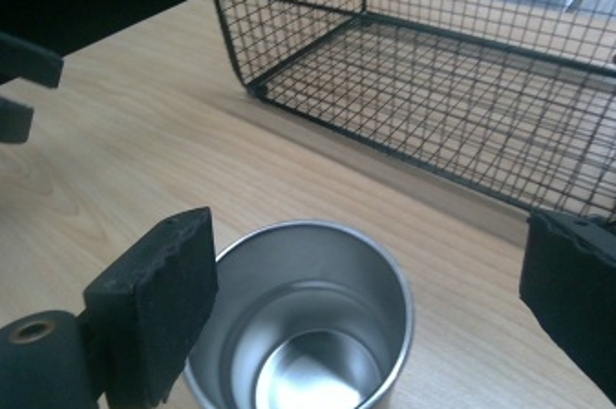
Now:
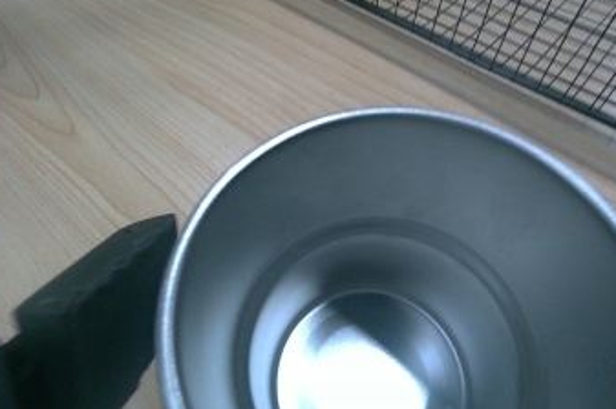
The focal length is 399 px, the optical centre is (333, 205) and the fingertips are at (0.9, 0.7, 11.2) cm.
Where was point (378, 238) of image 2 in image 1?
[311, 292]
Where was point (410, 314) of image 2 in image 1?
[341, 341]
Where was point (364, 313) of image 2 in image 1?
[312, 346]
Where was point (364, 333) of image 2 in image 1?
[313, 359]
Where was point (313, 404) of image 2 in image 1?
out of view
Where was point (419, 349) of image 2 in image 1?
[349, 365]
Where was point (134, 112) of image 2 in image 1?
[148, 217]
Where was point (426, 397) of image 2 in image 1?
[355, 396]
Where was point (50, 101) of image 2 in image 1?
[86, 216]
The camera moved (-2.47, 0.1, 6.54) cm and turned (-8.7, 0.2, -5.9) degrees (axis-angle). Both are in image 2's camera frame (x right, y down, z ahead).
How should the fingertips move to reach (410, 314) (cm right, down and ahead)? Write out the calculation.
Match in image 1: (341, 341)
Lens distortion: small
Corrected for the turn = (341, 341) rotated by (8.7, -0.2, 5.9) degrees = (329, 276)
Parallax in x = 329 - 410 = -81 px
Pixels from centre = 329 - 333 = -4 px
Depth = (focal length * move right - pixels from centre * move ahead) / parallax = (399 * (-2.47) - (-4) * 6.54) / (-81) = (-985.53 - (-26.16)) / (-81) = -959.37 / (-81) = 11.8 cm
Right of the camera = (x - centre x) * depth / focal length = (410 - 333) * 11.8 / 399 = 2.3 cm
Down from the camera = (y - centre y) * depth / focal length = (314 - 205) * 11.8 / 399 = 3.2 cm
From the fingertips = (right, down, depth) - fingertips = (2.3, 3.2, 11.8) - (0.9, 0.7, 11.2) = (1.4, 2.5, 0.6) cm
Would closing now pinch that exact spot? no
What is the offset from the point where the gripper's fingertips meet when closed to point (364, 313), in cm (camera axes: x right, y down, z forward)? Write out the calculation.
Match in image 1: (312, 346)
Lens distortion: small
Corrected for the turn = (312, 346) rotated by (8.7, -0.2, 5.9) degrees = (301, 278)
Parallax in x = 301 - 364 = -63 px
Pixels from centre = 301 - 333 = -32 px
Depth = (focal length * move right - pixels from centre * move ahead) / parallax = (399 * (-2.47) - (-32) * 6.54) / (-63) = (-985.53 - (-209.28)) / (-63) = -776.25 / (-63) = 12.3 cm
Right of the camera = (x - centre x) * depth / focal length = (364 - 333) * 12.3 / 399 = 1.0 cm
Down from the camera = (y - centre y) * depth / focal length = (313 - 205) * 12.3 / 399 = 3.3 cm
From the fingertips = (right, down, depth) - fingertips = (1.0, 3.3, 12.3) - (0.9, 0.7, 11.2) = (0.1, 2.6, 1.1) cm
Would closing now pinch that exact spot? no
